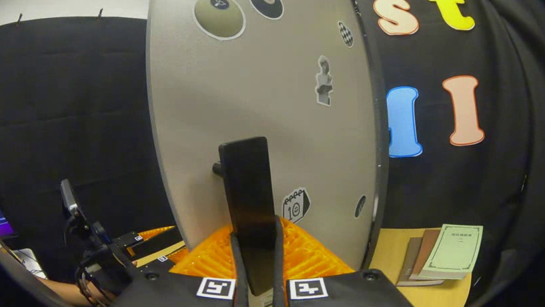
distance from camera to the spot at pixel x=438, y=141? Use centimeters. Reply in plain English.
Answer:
The distance from the camera to the spot at pixel x=438, y=141 is 60.5cm.
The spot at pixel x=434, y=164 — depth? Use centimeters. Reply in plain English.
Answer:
The spot at pixel x=434, y=164 lies at roughly 62.3cm from the camera.
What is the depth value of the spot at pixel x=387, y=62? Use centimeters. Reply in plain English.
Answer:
The estimated depth of the spot at pixel x=387, y=62 from the camera is 65.6cm.
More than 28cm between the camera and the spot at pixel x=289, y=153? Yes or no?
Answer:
No
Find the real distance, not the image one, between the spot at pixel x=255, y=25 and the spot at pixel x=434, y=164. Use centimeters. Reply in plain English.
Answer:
The actual distance between the spot at pixel x=255, y=25 and the spot at pixel x=434, y=164 is close to 80.3cm.
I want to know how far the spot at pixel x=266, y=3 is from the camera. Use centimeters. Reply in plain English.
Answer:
The range from the camera to the spot at pixel x=266, y=3 is 14.5cm.
